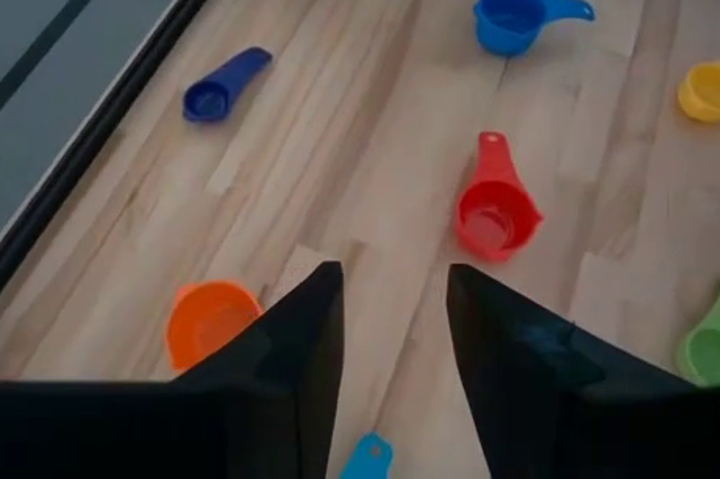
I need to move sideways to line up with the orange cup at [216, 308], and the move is 13.9 cm left.
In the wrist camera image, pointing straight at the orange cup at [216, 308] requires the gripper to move down.
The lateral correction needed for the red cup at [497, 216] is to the right.
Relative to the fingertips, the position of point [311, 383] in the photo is lower.
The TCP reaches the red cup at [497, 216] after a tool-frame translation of 13.1 cm right, 13.1 cm down and 38.0 cm forward.
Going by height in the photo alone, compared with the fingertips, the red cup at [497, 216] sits higher.
